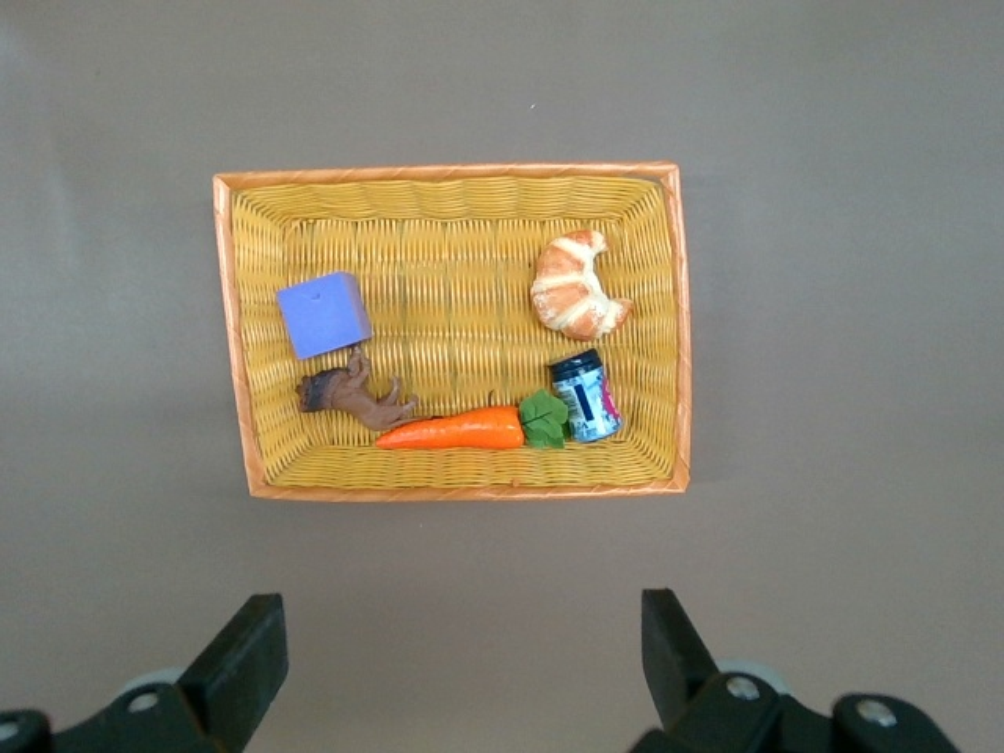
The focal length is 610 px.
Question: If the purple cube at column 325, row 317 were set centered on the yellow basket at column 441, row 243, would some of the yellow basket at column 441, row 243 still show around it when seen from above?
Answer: Yes.

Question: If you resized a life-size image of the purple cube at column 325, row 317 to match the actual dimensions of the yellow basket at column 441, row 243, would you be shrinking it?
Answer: No.

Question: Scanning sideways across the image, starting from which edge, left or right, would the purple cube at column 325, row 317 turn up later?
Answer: Right.

